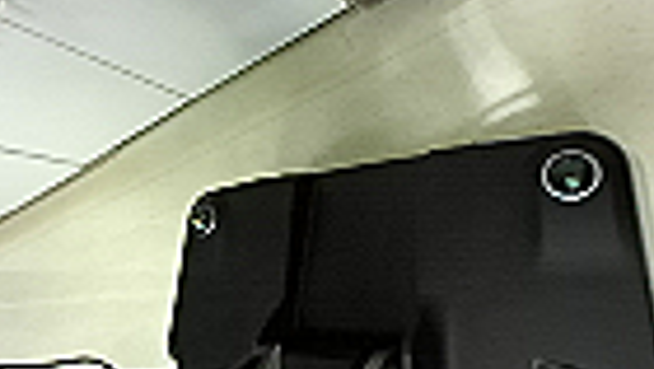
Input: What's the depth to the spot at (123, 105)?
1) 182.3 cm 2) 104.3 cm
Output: 2
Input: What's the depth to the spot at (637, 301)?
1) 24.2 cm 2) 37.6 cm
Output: 2
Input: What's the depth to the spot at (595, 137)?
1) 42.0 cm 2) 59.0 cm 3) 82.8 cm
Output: 1
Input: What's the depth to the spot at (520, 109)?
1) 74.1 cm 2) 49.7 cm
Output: 1
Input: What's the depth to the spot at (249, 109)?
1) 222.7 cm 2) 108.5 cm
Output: 2
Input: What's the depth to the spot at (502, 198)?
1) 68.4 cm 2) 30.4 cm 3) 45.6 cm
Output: 3
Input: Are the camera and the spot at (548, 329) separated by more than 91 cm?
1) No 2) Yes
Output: 1
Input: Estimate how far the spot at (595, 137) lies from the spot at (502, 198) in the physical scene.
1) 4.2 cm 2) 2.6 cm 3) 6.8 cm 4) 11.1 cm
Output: 4
